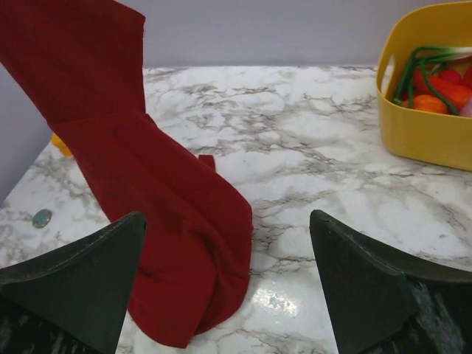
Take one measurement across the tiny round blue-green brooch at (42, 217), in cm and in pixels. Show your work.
True size ≈ 4.6 cm
Edges: (34, 226), (50, 210)
Size in the image = sqrt((50 - 34)^2 + (226 - 210)^2) = 23 px
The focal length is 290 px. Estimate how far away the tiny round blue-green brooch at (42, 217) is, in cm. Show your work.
Depth = focal length * true size / size in the image = 290 * 4.6 / 23 = 58.0 cm
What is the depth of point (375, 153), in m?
0.45
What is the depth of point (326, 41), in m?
0.55
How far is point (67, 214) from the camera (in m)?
0.60
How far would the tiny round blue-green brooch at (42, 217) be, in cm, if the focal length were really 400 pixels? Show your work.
Depth = focal length * true size / size in the image = 400 * 4.6 / 23 = 80.0 cm
